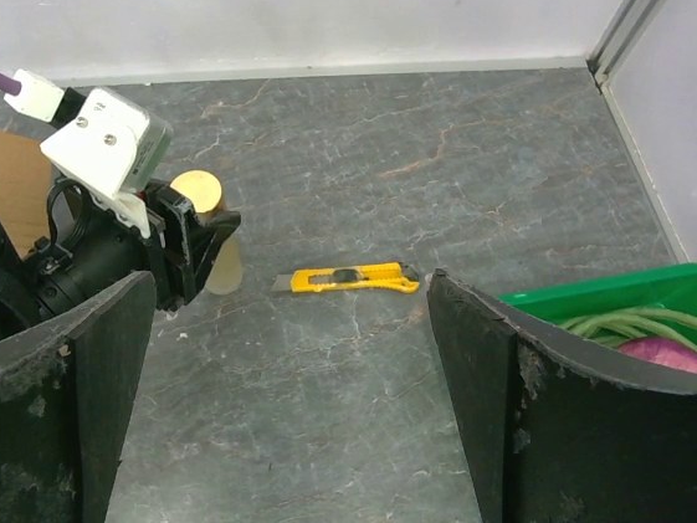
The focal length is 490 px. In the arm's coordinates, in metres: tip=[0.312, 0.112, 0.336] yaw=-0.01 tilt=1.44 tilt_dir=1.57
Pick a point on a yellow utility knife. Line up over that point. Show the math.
Yellow utility knife: pixel (391, 275)
Spot straight below the gripper: (317, 441)
Error right in the picture ≈ 0.080 m
Error up in the picture ≈ 0.153 m
Picture right, in the arm's axes = (cos(yaw), sin(yaw)) = (cos(-0.01), sin(-0.01)) = (1.000, -0.010)
Picture up, in the arm's axes = (-sin(yaw), cos(yaw)) = (0.010, 1.000)
Move = error right × picture right + error up × picture up = 0.080 × (1.000, -0.010) + 0.153 × (0.010, 1.000) = (0.082, 0.152) m
New position = tip + move = (0.312, 0.112) + (0.082, 0.152) = (0.394, 0.264) m
Length of the move = √(0.082² + 0.152²) = 0.173 m
Lined up before the move (within 0.02 m)? 0.173 ≥ 0.02, so no
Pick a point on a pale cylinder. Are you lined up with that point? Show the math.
Pale cylinder: pixel (201, 186)
Spot straight below the gripper: (317, 441)
Error right in the picture ≈ -0.078 m
Error up in the picture ≈ 0.155 m
Picture right, in the arm's axes = (cos(yaw), sin(yaw)) = (cos(-0.01), sin(-0.01)) = (1.000, -0.010)
Picture up, in the arm's axes = (-sin(yaw), cos(yaw)) = (0.010, 1.000)
Move = error right × picture right + error up × picture up = -0.078 × (1.000, -0.010) + 0.155 × (0.010, 1.000) = (-0.076, 0.156) m
New position = tip + move = (0.312, 0.112) + (-0.076, 0.156) = (0.236, 0.268) m
Length of the move = √((-0.076)² + 0.156²) = 0.174 m
Lined up (within 0.02 m)? 0.174 ≥ 0.02, so no
